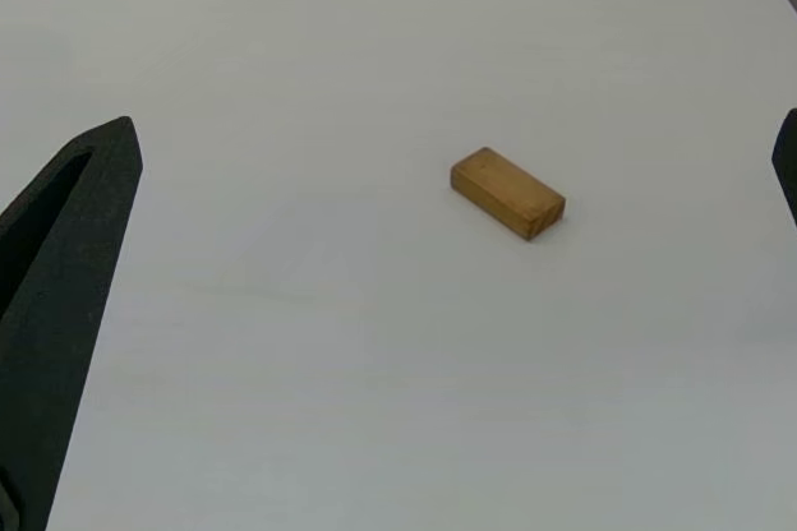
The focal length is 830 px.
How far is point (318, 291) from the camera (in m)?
0.40
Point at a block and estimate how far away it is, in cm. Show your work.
Location: (498, 186)
Edge pixels: (462, 161), (552, 223)
Size in the image = √((552 - 462)² + (223 - 161)²) = 109 px
True size ≈ 6.0 cm
Depth = focal length × true size / size in the image = 830 × 6.0 / 109 = 45.7 cm
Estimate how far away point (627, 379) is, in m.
0.36
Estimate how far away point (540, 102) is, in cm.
52.0
